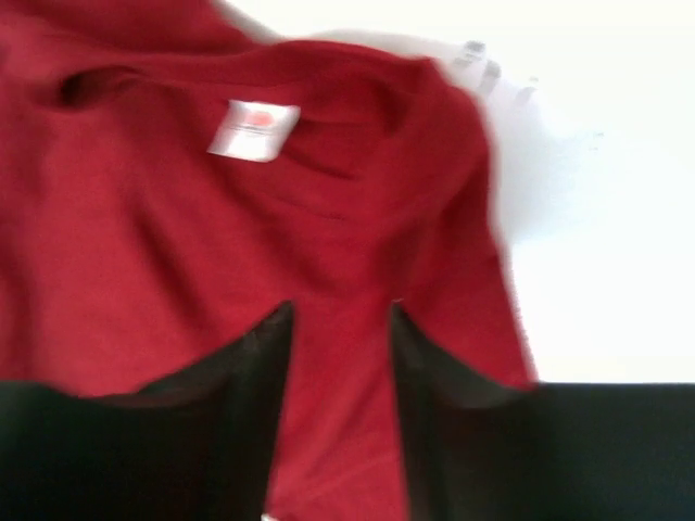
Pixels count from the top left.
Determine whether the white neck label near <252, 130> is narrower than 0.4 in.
no
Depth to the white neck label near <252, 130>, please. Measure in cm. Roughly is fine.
19 cm
